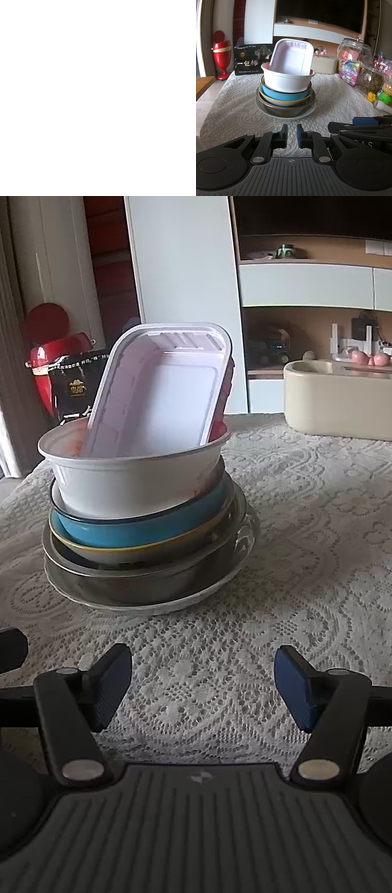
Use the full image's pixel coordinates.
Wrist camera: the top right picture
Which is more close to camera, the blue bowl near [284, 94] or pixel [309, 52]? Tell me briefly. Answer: The blue bowl near [284, 94] is closer.
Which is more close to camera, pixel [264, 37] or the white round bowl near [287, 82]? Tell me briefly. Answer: The white round bowl near [287, 82] is closer.
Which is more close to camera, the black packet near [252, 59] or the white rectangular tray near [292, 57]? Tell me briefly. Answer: The white rectangular tray is closer.
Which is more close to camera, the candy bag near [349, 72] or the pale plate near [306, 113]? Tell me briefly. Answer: The pale plate is closer.
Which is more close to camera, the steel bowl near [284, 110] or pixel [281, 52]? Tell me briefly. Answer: The steel bowl near [284, 110] is closer.
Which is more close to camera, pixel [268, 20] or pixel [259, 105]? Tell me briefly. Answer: Pixel [259, 105] is closer.
